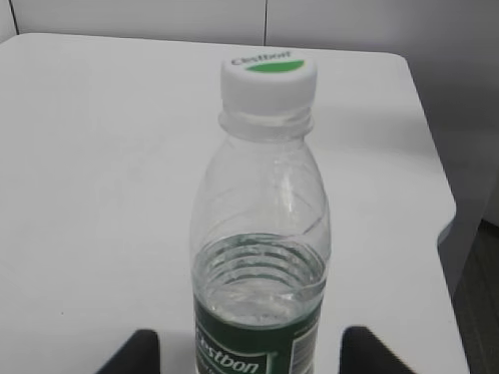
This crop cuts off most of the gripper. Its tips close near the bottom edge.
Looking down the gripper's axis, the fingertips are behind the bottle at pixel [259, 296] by 6.7 centimetres.
